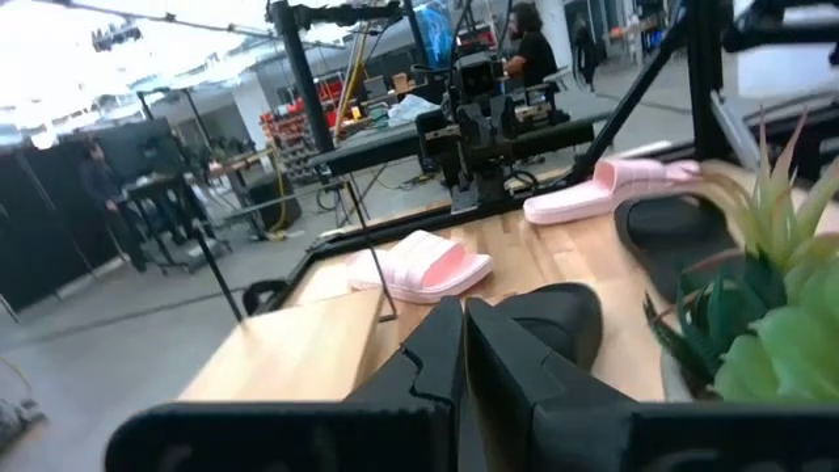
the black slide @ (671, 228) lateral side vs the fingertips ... Right.
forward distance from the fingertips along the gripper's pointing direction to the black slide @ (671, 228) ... 30.9 cm.
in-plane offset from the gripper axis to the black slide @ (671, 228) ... Right by 24.0 cm, down by 7.9 cm.
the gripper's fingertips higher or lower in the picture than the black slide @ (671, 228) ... Lower.
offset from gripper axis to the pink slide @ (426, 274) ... Left by 0.8 cm, down by 15.0 cm.
